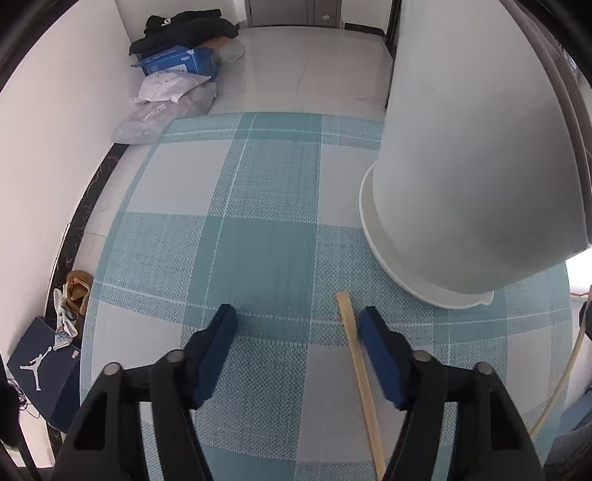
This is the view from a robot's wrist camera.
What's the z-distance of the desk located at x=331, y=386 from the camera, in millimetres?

Roughly 104 mm.

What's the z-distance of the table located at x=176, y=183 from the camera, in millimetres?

Roughly 159 mm.

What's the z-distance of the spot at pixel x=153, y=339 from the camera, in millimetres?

Roughly 113 mm.

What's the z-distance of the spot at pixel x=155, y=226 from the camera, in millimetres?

Roughly 144 mm.

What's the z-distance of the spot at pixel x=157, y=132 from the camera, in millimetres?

Roughly 684 mm.

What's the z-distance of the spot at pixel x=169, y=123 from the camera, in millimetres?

Roughly 193 mm.

